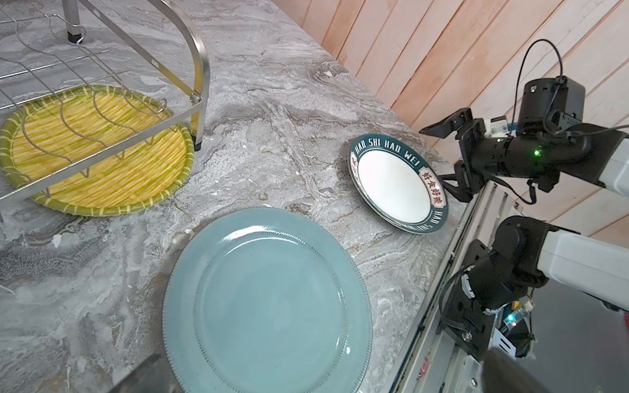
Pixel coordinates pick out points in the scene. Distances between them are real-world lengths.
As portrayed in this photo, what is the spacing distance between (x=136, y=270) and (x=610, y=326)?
79.1cm

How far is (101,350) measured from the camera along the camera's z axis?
0.909ft

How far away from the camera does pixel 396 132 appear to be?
663 millimetres

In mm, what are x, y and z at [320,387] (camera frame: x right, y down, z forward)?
(7, 175, 315)

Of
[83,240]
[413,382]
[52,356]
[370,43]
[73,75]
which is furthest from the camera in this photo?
[370,43]

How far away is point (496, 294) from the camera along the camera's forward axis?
43.5cm

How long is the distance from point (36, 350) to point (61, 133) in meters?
0.212

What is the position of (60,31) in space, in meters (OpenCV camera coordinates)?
(-0.359, -0.219, 0.454)

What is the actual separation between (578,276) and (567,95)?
8.40 inches

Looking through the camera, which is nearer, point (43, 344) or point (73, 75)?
point (43, 344)

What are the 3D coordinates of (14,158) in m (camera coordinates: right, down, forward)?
(-0.292, -0.035, 0.317)

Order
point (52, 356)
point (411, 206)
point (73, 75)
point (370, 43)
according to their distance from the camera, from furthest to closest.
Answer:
point (370, 43) > point (411, 206) > point (73, 75) > point (52, 356)

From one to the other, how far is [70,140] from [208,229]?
7.09 inches

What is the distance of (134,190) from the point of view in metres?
0.352

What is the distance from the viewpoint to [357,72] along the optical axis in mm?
798

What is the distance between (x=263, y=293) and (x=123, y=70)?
0.363 meters

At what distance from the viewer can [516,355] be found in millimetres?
453

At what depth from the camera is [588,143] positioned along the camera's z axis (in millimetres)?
344

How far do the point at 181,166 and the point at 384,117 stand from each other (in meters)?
0.446

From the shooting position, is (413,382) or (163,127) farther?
(413,382)

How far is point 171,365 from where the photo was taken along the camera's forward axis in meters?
0.271

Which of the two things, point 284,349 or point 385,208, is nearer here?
point 284,349

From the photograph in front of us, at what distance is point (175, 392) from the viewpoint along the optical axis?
0.280 metres
